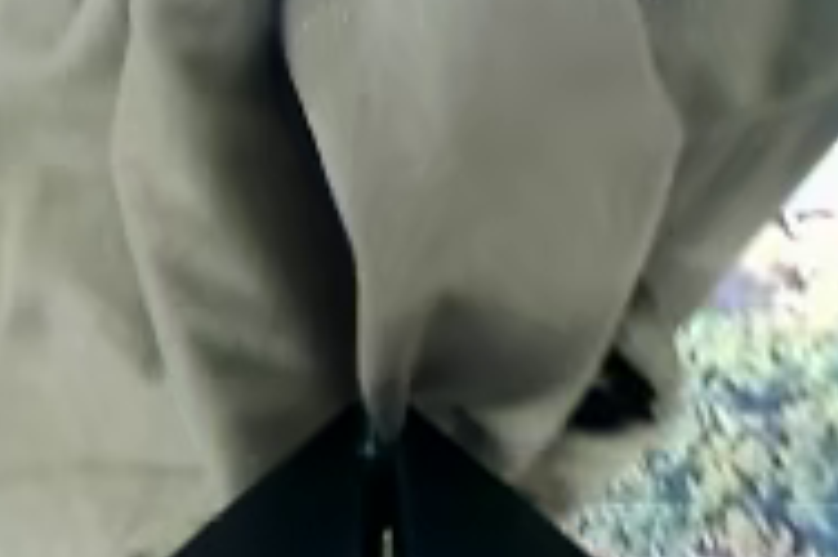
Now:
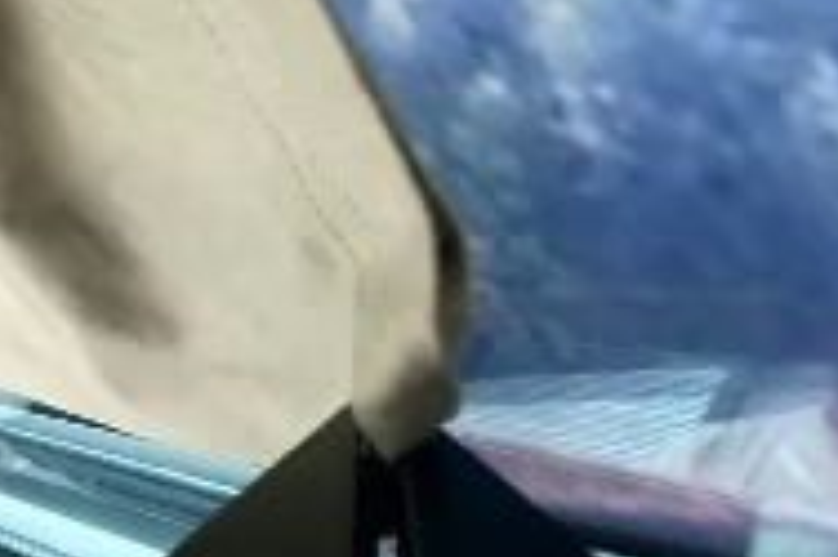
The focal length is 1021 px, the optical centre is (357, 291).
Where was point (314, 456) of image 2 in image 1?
on the gripper
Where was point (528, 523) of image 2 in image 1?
on the gripper
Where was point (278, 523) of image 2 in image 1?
on the gripper
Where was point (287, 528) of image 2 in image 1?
on the gripper
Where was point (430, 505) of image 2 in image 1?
on the gripper
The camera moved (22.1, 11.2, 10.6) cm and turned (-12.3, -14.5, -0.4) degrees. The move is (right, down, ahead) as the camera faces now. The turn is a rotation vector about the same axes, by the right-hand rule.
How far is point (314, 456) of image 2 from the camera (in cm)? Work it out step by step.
Same point in image 1: it moves with the camera, so can't triangulate
Estimated depth ≈ 13.8 cm
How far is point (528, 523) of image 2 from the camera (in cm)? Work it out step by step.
Same point in image 1: it moves with the camera, so can't triangulate
Estimated depth ≈ 11.8 cm
